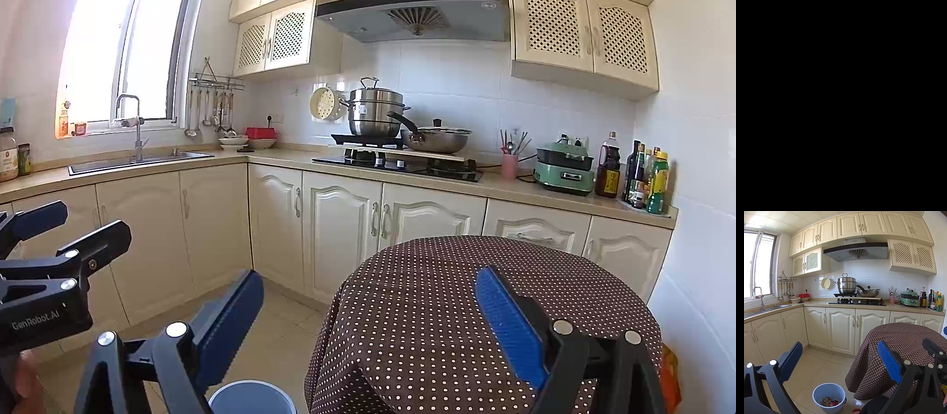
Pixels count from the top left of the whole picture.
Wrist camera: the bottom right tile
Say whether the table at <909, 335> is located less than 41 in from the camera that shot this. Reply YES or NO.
YES
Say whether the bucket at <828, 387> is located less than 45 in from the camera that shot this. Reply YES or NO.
YES
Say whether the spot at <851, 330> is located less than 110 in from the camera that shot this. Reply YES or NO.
YES
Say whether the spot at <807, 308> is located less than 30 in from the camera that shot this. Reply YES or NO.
NO
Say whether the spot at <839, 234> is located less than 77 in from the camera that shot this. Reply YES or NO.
YES
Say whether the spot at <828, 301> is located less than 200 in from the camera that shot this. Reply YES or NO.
YES
